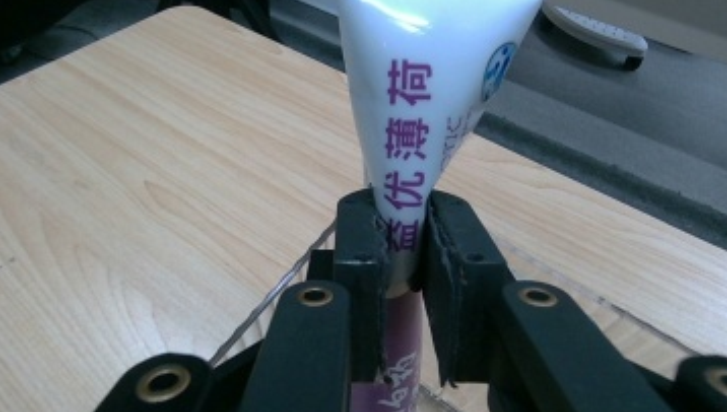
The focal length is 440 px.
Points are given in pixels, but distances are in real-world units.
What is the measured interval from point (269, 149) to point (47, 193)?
14.0 centimetres

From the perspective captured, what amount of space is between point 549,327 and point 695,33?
127.0 centimetres

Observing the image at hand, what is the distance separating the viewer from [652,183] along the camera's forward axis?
1.207m

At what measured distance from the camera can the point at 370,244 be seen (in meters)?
0.082

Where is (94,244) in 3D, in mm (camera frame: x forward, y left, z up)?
(252, 155, -22)

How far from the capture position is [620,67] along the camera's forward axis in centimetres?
156.7

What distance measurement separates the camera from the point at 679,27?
1017 millimetres

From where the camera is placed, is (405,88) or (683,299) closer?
(405,88)

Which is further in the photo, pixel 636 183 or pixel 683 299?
pixel 636 183

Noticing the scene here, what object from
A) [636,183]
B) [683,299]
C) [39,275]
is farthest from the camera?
[636,183]

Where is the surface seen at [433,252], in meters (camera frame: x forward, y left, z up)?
(0.088, -0.014, -0.009)

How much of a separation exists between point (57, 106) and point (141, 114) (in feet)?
0.204

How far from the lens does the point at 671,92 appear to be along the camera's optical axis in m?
1.498

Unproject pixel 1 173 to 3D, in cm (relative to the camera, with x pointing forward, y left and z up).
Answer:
(27.9, 23.2, 2.1)

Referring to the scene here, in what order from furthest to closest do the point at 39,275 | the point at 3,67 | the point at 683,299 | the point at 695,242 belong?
the point at 3,67, the point at 695,242, the point at 683,299, the point at 39,275

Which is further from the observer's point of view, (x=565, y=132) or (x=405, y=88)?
(x=565, y=132)

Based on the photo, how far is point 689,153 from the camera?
1.301 m

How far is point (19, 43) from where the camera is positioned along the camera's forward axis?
125.5 centimetres

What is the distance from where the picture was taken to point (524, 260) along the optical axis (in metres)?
0.273

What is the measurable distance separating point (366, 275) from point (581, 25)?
68.64 inches

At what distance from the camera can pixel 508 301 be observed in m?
0.069

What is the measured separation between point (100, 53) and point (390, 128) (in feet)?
1.254

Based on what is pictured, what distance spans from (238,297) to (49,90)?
0.789 ft
